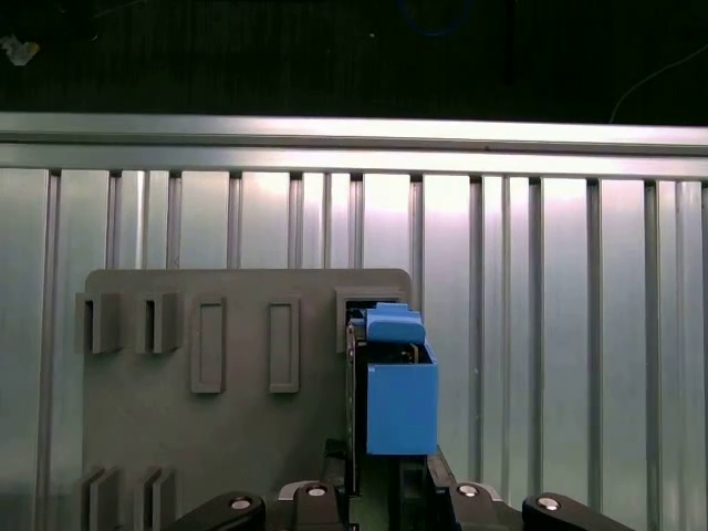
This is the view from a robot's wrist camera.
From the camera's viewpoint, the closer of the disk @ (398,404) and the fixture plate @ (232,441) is the disk.
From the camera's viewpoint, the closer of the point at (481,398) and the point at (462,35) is the point at (481,398).
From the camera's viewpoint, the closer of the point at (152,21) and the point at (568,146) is the point at (568,146).
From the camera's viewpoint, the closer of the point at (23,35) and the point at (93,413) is the point at (93,413).
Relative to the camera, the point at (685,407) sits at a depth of 288 mm.
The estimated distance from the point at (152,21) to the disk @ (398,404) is 1286 mm.
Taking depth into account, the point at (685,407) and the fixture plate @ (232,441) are 297 mm apart.
